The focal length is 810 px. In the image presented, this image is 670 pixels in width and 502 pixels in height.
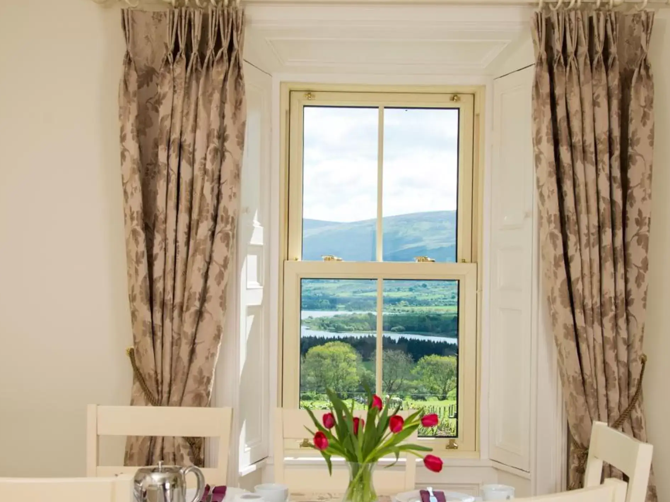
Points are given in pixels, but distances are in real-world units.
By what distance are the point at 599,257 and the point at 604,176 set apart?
299 millimetres

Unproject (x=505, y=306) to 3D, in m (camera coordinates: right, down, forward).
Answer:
(0.72, 0.24, 3.38)

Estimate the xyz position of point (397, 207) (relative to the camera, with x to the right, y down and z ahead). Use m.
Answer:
(0.29, -0.20, 3.72)

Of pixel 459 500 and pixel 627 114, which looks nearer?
pixel 459 500

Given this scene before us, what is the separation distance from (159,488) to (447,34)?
2116 mm

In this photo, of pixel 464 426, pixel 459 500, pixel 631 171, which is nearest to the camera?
pixel 459 500

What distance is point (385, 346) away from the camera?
12.0 ft

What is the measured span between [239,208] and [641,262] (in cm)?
153

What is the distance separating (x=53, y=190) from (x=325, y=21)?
49.1 inches

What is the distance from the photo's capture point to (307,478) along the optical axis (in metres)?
2.51

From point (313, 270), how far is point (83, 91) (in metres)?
1.23

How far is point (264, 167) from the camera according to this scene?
3.44 metres

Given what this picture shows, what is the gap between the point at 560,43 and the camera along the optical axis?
303cm

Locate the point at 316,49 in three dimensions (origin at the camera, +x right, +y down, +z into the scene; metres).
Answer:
(-0.08, -0.84, 3.39)

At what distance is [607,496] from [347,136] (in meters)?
2.52

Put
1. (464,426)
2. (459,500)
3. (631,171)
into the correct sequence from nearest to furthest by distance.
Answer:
(459,500) < (631,171) < (464,426)

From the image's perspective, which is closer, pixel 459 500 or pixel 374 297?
pixel 459 500

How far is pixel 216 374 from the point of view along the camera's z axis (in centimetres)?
311

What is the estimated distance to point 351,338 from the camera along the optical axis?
3662 millimetres

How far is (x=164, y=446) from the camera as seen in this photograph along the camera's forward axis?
9.73 feet

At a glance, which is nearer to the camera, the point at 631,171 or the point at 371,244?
the point at 631,171

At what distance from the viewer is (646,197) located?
2982 millimetres

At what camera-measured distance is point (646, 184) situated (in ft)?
9.80
